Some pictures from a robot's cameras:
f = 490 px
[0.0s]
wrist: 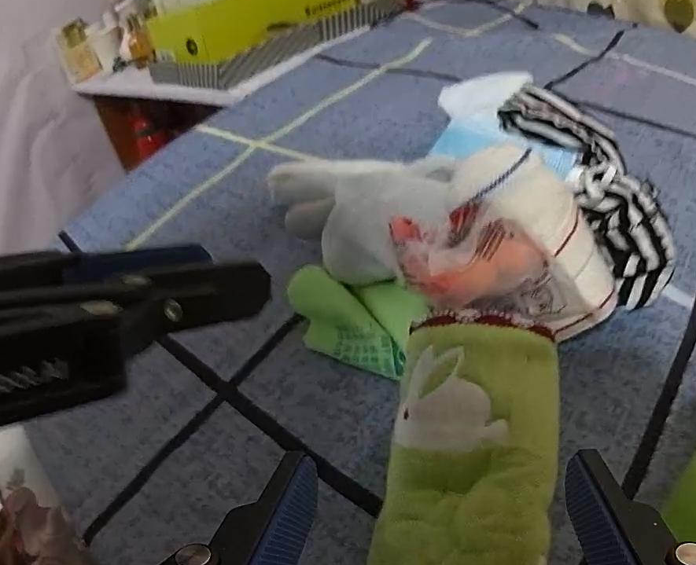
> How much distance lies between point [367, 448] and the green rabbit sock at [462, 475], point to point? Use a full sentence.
The vector from point [367, 448] to the green rabbit sock at [462, 475] has a length of 0.053m.
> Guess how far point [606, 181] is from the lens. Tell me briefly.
From the lens, point [606, 181] is about 0.185m away.
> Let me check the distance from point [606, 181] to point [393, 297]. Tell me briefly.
Taking depth into account, point [606, 181] and point [393, 297] are 0.107m apart.
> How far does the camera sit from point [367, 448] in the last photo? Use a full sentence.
The distance from the camera to point [367, 448] in the last photo is 0.179m.
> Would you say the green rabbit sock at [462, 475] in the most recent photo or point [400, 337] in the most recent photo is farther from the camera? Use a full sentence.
Of the pair the green rabbit sock at [462, 475] in the most recent photo and point [400, 337] in the most recent photo, the one farther out is point [400, 337] in the most recent photo.
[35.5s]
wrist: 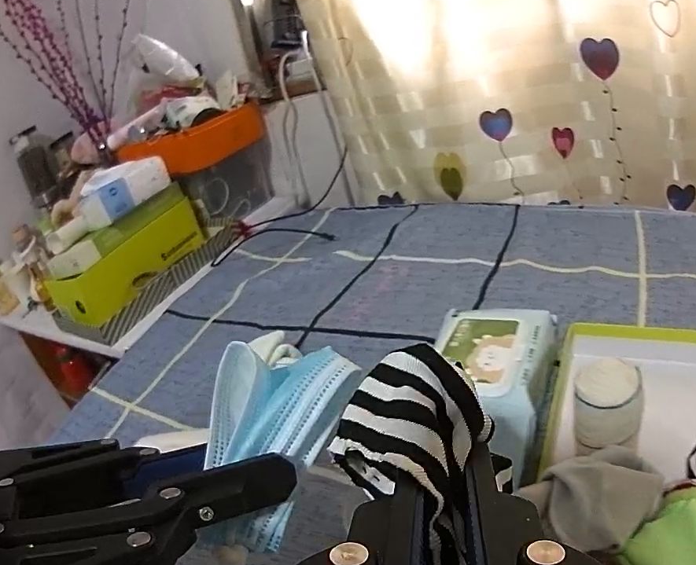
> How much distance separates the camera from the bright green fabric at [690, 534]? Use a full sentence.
Relative to the camera, the bright green fabric at [690, 534] sits at a depth of 0.177m.
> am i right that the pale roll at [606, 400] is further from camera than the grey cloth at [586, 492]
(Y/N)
Y.
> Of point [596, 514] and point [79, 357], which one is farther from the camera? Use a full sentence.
Between point [596, 514] and point [79, 357], the one that lies farther from the camera is point [79, 357].
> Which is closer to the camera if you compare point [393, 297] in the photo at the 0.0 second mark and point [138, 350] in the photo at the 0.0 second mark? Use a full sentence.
Between point [393, 297] in the photo at the 0.0 second mark and point [138, 350] in the photo at the 0.0 second mark, the one that comes first in depth is point [138, 350] in the photo at the 0.0 second mark.
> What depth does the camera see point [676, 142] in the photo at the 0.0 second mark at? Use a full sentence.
The z-distance from the camera to point [676, 142] in the photo at the 0.0 second mark is 0.275m.
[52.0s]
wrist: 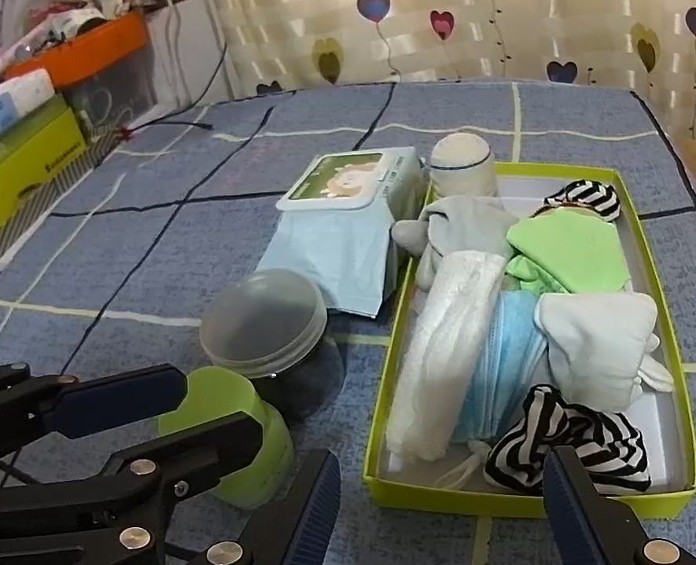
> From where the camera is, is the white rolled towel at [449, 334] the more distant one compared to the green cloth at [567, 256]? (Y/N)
N.
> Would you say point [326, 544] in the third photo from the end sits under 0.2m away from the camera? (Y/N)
Y.
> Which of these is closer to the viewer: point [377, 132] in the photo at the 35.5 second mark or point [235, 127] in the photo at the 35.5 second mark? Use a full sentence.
Of point [377, 132] in the photo at the 35.5 second mark and point [235, 127] in the photo at the 35.5 second mark, the shallower in depth is point [377, 132] in the photo at the 35.5 second mark.
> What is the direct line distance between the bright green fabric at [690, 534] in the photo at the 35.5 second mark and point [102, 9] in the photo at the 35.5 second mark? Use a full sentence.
The bright green fabric at [690, 534] in the photo at the 35.5 second mark and point [102, 9] in the photo at the 35.5 second mark are 1.282m apart.
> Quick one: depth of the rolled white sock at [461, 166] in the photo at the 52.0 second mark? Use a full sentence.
The rolled white sock at [461, 166] in the photo at the 52.0 second mark lies at roughly 0.309m from the camera.
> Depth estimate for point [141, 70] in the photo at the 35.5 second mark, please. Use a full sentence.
The depth of point [141, 70] in the photo at the 35.5 second mark is 0.834m.
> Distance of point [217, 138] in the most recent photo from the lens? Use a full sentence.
The depth at point [217, 138] in the most recent photo is 0.628m.
